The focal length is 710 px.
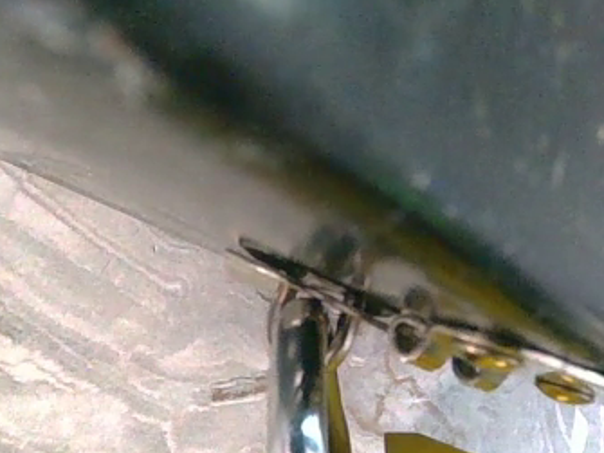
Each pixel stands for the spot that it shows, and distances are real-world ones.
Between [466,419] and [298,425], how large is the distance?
0.630ft

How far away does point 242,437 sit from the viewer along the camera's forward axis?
0.505 ft

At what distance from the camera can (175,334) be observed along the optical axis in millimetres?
134

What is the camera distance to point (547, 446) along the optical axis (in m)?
0.302

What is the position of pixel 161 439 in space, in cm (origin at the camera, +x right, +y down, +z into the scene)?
(-2.6, 4.0, 13.6)

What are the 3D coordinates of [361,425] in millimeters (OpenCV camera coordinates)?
(16, 52, 187)

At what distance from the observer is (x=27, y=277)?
0.109 metres

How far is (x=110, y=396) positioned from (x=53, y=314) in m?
0.020

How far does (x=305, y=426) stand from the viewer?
0.193 ft

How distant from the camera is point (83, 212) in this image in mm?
114

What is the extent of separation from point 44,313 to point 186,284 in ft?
0.091

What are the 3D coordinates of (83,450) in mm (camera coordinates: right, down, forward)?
(-37, 38, 124)

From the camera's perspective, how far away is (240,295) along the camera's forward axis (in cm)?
14.4

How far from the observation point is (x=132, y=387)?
12.9cm

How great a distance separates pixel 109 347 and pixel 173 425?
0.024 meters

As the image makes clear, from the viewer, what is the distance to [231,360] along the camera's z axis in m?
0.146
